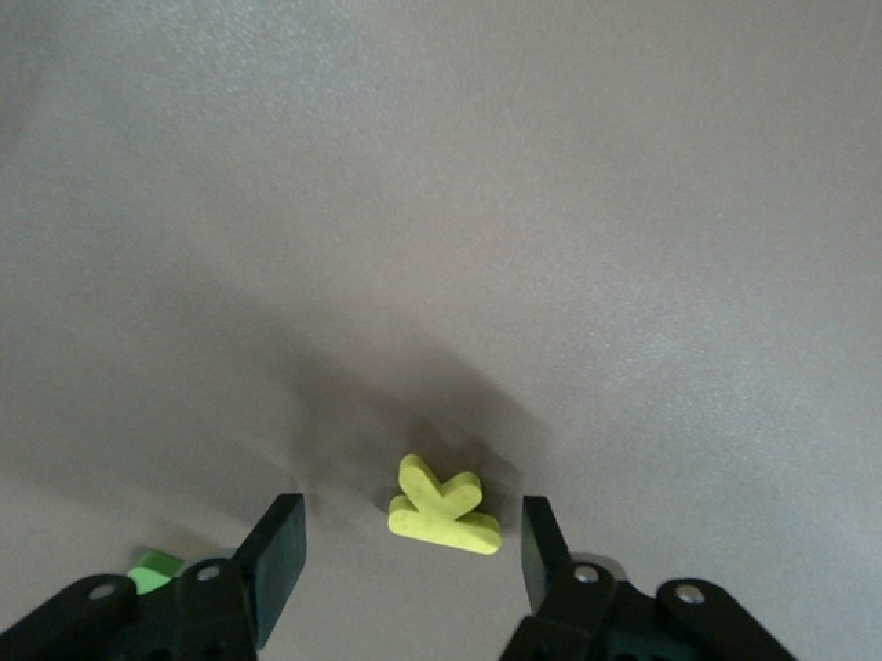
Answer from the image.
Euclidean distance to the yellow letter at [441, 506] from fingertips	2.2 cm
